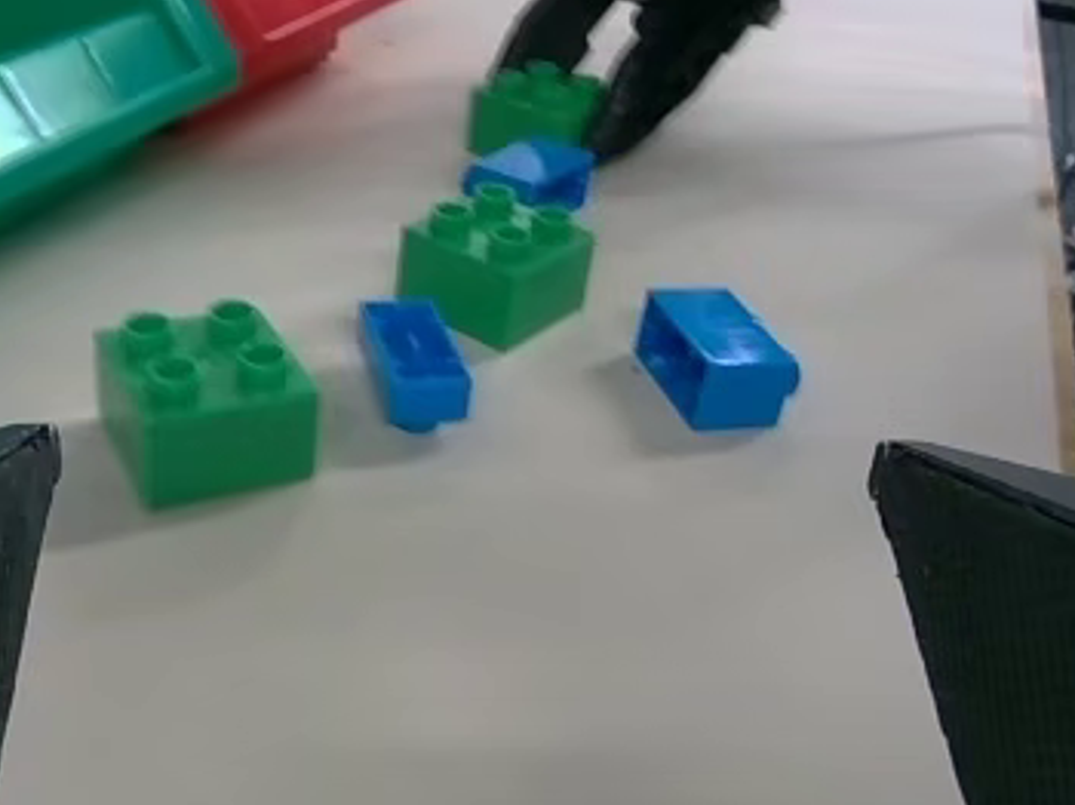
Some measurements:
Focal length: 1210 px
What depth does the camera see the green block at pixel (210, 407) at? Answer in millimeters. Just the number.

202

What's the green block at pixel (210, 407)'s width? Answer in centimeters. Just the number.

3.8

